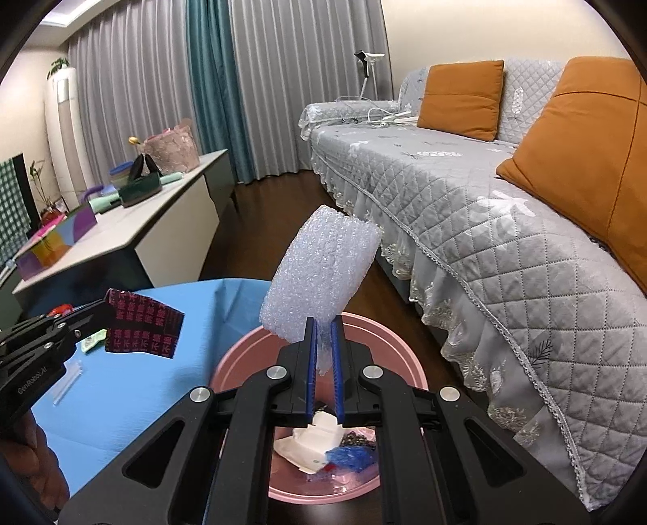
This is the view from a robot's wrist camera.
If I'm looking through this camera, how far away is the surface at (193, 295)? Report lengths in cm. roughly 34.8 centimetres
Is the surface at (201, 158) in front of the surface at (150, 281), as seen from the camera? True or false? false
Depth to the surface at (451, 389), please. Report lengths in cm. roughly 6.6 centimetres
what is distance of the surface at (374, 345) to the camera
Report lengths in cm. roughly 31.8 centimetres
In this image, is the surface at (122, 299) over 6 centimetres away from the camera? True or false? true
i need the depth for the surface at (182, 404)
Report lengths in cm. roughly 5.7 centimetres
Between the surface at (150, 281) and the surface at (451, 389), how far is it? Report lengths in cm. roughly 47.5 centimetres
